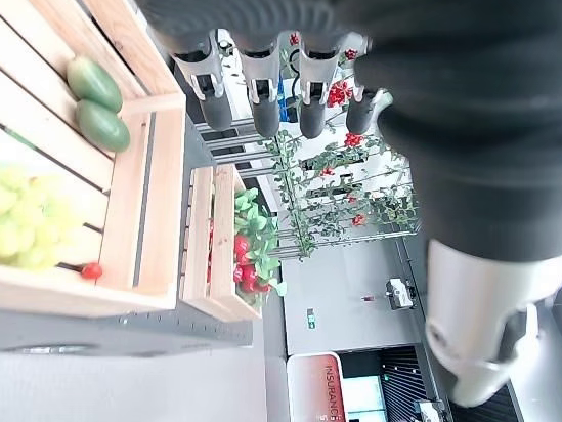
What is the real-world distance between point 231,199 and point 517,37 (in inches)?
29.12

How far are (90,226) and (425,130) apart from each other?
1.450 ft

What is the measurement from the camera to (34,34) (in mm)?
382

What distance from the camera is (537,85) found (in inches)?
1.97

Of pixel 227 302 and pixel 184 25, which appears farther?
pixel 227 302

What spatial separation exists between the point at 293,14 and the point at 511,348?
98 millimetres

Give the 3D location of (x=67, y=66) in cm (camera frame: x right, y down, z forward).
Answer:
(-26.0, -17.6, 41.9)

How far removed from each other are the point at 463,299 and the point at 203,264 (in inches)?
25.05

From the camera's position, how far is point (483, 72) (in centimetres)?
5.1

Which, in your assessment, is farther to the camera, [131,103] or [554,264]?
[131,103]

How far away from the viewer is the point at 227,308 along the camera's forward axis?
2.411 feet

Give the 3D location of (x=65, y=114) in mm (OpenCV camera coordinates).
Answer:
(-254, -113, 404)

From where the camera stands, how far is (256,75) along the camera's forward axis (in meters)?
0.15

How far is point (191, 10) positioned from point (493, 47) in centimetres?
6.5

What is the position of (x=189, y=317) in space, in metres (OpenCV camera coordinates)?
(-0.186, 0.219, 0.663)

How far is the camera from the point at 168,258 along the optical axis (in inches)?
16.40

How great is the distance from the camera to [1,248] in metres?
0.26

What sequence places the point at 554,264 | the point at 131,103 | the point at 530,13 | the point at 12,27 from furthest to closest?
1. the point at 131,103
2. the point at 12,27
3. the point at 554,264
4. the point at 530,13

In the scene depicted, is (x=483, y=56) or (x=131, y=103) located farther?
(x=131, y=103)

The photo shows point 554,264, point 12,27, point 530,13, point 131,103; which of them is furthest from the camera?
point 131,103

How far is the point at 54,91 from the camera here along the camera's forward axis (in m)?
0.40

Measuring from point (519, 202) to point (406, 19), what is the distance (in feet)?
0.13

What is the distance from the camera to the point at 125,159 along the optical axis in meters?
0.48
